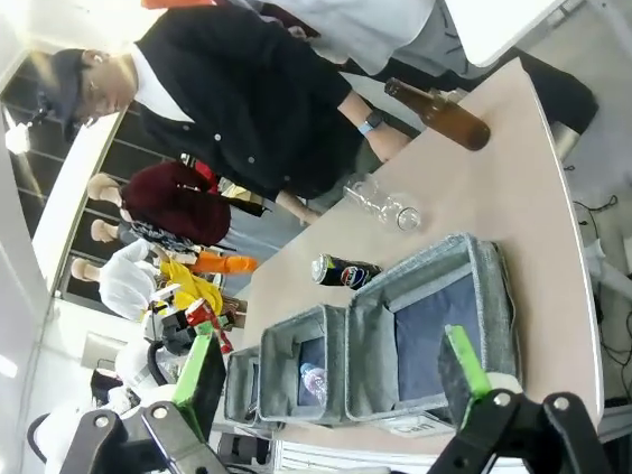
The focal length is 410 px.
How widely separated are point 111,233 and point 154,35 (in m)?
2.536

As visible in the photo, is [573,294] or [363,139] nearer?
[573,294]

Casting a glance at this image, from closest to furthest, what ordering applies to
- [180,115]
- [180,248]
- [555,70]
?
[180,115] → [555,70] → [180,248]

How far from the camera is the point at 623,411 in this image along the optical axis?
0.545 m

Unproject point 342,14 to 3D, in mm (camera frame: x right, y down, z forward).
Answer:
(73, -626, 1022)

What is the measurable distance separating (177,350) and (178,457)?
0.791 meters

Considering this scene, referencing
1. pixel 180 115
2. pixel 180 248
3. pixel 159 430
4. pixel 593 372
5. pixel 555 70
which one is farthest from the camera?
pixel 180 248

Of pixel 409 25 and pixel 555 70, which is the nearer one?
pixel 409 25

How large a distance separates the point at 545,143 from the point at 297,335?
68.3 centimetres

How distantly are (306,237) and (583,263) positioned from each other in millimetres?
816

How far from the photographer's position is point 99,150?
6384mm

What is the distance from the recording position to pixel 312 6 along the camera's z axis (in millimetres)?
990

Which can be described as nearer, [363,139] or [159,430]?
[159,430]

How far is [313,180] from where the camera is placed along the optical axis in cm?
106.9

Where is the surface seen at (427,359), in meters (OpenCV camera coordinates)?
(0.171, 0.188, 0.590)

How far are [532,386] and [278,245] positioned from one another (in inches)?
89.22

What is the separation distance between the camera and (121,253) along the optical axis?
2.604 meters

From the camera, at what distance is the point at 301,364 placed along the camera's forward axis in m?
0.921

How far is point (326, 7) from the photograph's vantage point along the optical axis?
3.275 feet

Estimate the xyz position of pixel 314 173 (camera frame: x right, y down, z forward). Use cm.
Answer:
(-0.5, -16.6, 104.8)

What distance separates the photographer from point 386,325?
69.1 centimetres

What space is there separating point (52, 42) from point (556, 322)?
5.346m

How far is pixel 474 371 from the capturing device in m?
0.112
